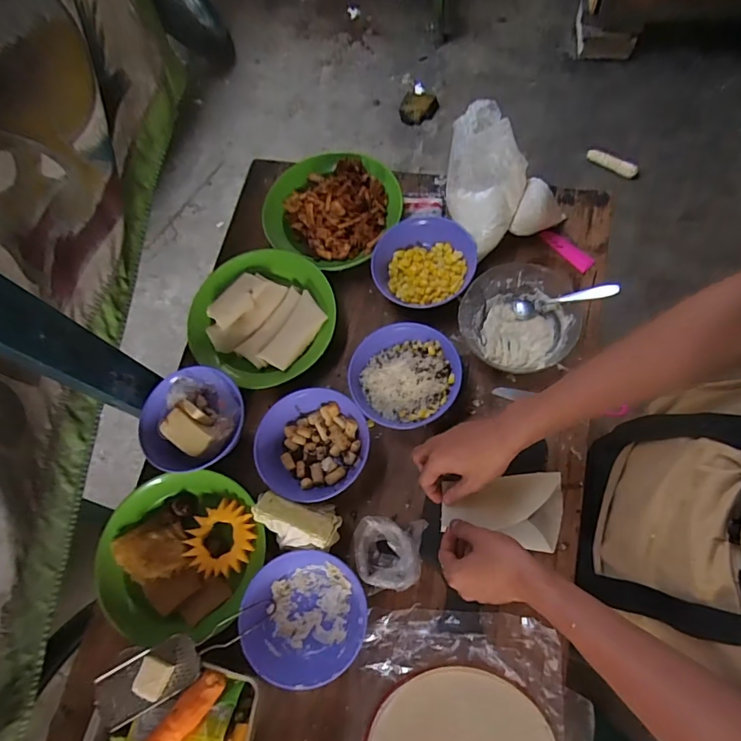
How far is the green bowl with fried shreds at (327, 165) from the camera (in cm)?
71.5
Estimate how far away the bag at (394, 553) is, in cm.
56.0
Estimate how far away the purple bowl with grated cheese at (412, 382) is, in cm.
62.7
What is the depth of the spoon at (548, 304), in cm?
63.2
